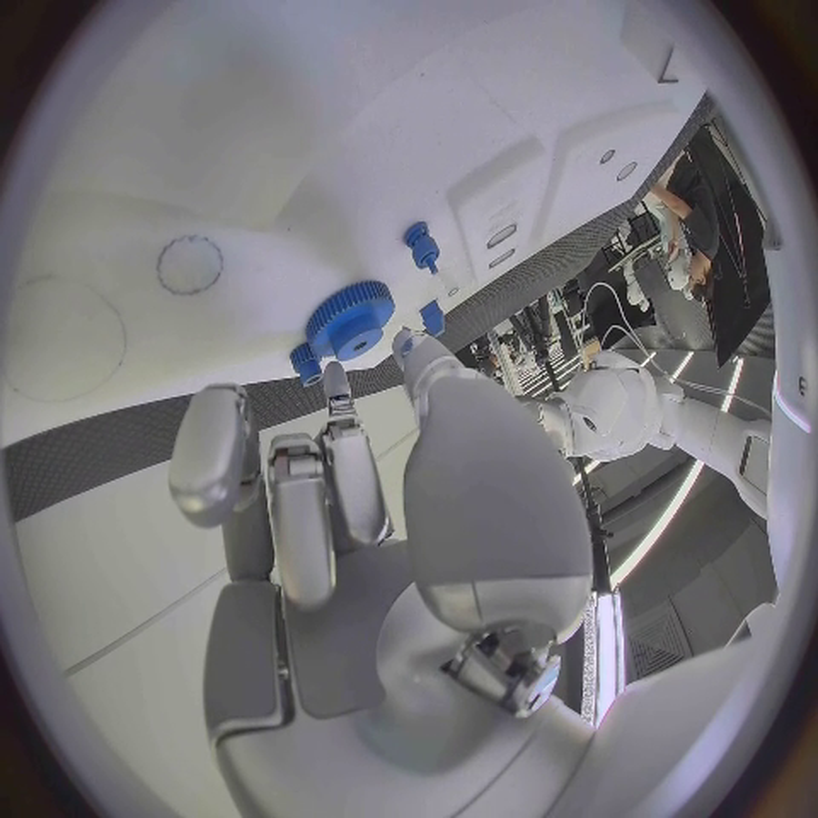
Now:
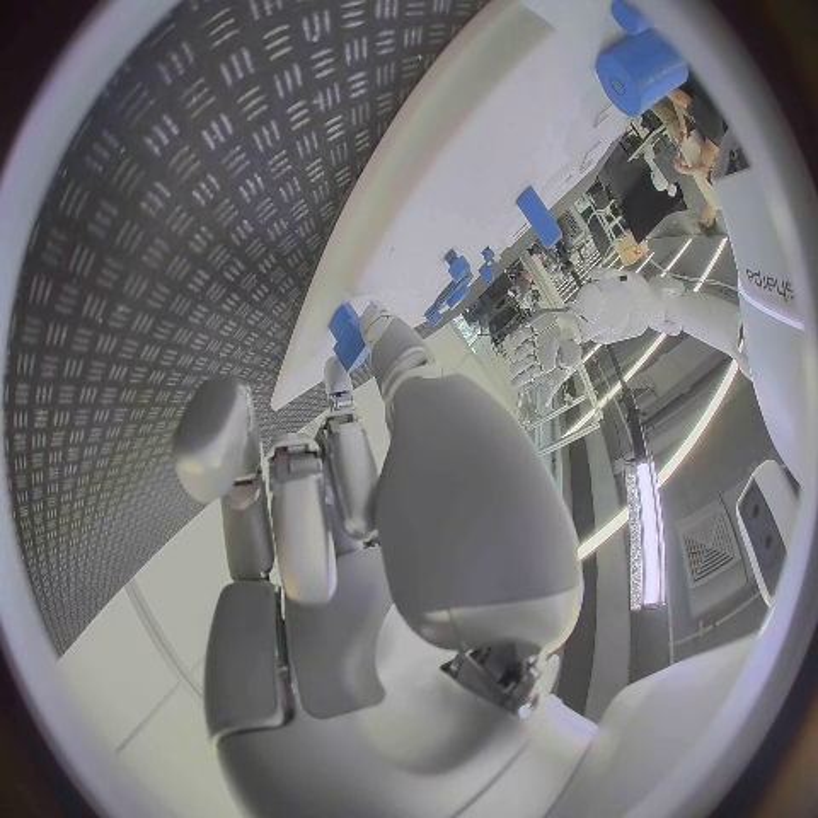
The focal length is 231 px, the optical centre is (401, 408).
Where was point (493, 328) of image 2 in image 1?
hidden
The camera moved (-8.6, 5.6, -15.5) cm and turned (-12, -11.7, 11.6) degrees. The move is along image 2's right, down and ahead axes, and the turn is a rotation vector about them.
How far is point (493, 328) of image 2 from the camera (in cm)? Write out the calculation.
Match in image 1: hidden, so can't triangulate
Depth by eye ≈ 191.6 cm
